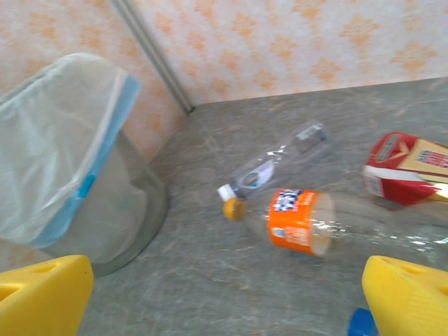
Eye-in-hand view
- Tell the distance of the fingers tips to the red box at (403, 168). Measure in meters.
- 0.26 meters from the fingertips.
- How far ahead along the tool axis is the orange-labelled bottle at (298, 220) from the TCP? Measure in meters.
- Approx. 0.16 meters.
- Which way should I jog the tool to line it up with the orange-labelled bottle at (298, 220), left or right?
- Right, as far as I can tell.
